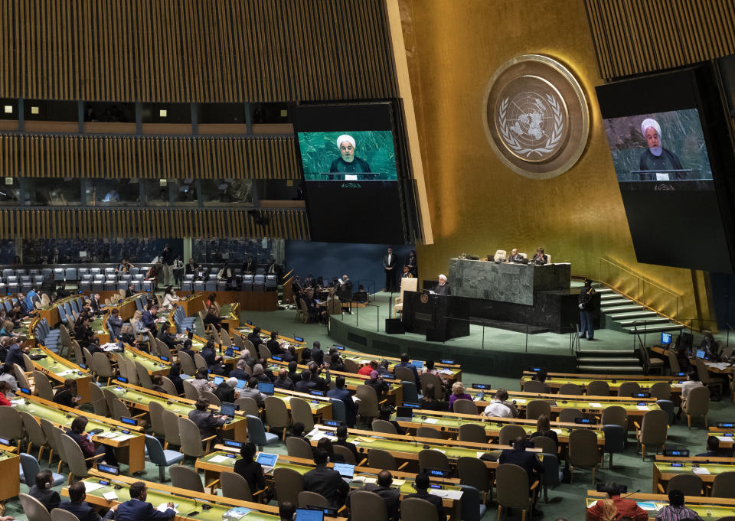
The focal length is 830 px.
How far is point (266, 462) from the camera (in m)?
9.129
